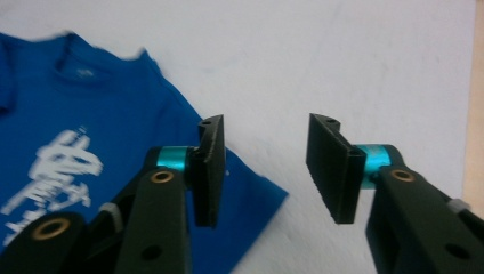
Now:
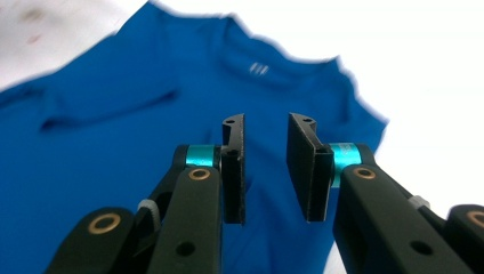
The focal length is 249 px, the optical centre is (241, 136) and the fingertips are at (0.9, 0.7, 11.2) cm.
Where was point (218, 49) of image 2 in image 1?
[57, 63]
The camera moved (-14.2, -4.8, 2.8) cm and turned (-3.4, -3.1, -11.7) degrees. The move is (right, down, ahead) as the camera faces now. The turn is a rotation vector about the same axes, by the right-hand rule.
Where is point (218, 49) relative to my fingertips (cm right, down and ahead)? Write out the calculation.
Match in image 1: (57, 63)
Lens distortion: small
With the camera's turn undone = (57, 63) rotated by (3.4, 3.1, 11.7) degrees = (93, 15)
Disparity in x = 93 - 218 = -125 px
Pixels from centre = 93 - 241 = -148 px
Depth = (focal length × move right - pixels from centre × move ahead) / disparity = (249 × (-14.2) - (-148) × 2.8) / (-125) = (-3535.8 - (-414.4)) / (-125) = -3121.4 / (-125) = 25.0 cm
Right of the camera = (x - centre x) × depth / focal length = (218 - 241) × 25.0 / 249 = -2.3 cm
Down from the camera = (y - centre y) × depth / focal length = (49 - 136) × 25.0 / 249 = -8.7 cm
Offset = (right, down, depth) - fingertips = (-2.3, -8.7, 25.0) - (0.9, 0.7, 11.2) = (-3.2, -9.4, 13.8) cm
If I closed now, would that point be between the fingertips? no
